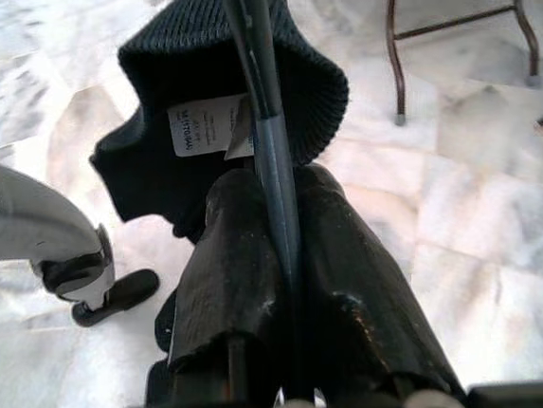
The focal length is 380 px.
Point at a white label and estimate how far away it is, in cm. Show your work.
Location: (211, 127)
Opposite edges: (207, 99), (215, 152)
Span in the image = √((215 - 207)² + (152 - 99)²) = 54 px
Real span ≈ 1.8 cm
Depth = focal length · real span / span in the image = 380 · 1.8 / 54 = 12.7 cm
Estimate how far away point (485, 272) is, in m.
0.771
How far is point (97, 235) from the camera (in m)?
0.462
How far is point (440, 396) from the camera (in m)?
0.063
